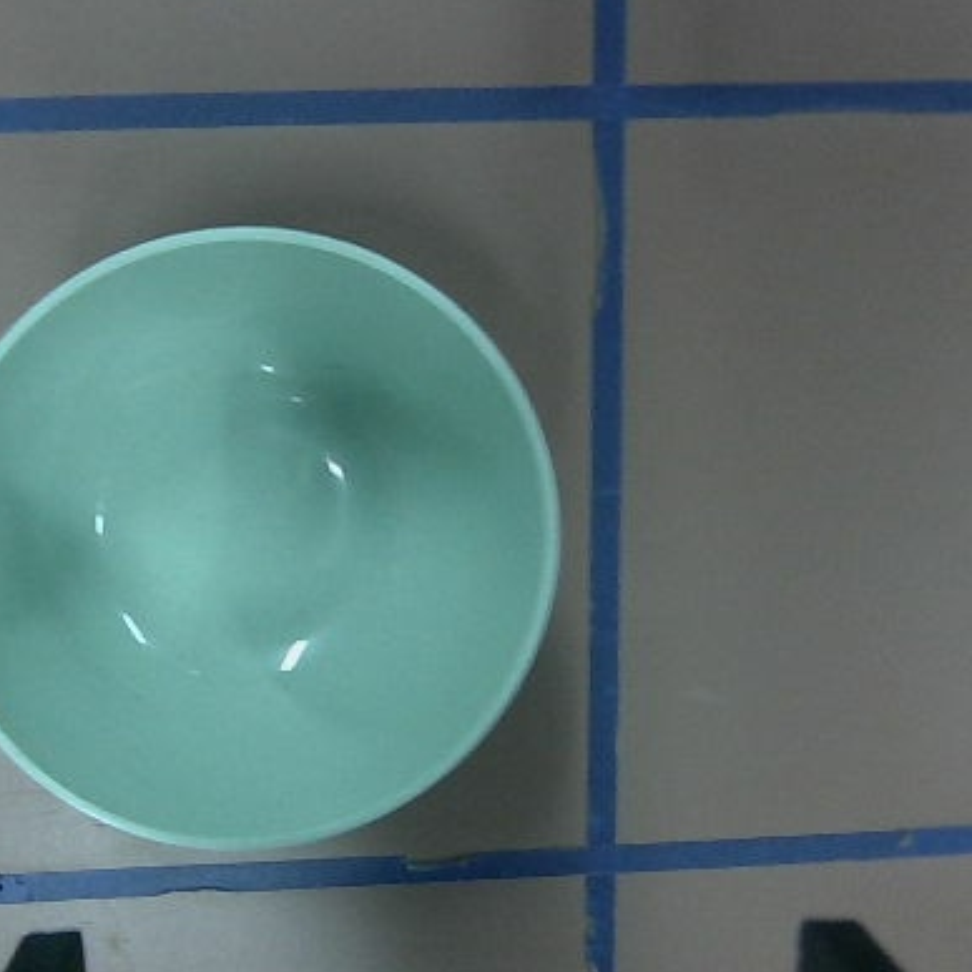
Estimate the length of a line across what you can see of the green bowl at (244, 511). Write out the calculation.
Actual size ≈ 14.9 cm
Opposite edges: (242, 229), (242, 847)
Apparent size = 847 - 229 = 618 px
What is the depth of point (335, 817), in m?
0.29
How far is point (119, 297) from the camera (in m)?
0.28
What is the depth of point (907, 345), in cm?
36.2
